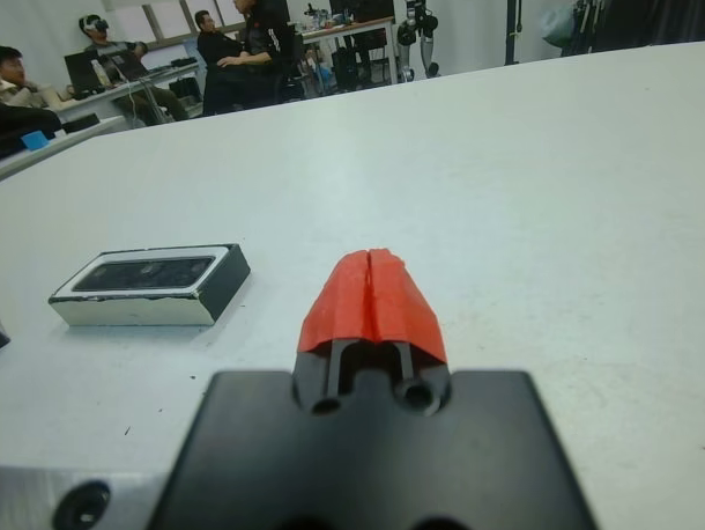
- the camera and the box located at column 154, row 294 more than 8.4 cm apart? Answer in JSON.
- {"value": true}
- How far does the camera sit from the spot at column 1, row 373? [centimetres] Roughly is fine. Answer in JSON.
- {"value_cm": 19}
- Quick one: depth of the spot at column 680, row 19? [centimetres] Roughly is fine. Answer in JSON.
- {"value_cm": 122}
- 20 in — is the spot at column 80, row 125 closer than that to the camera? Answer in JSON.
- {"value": false}
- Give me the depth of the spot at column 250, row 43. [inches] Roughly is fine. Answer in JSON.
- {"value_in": 85}
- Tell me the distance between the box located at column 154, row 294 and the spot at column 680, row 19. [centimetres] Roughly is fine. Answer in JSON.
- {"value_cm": 190}
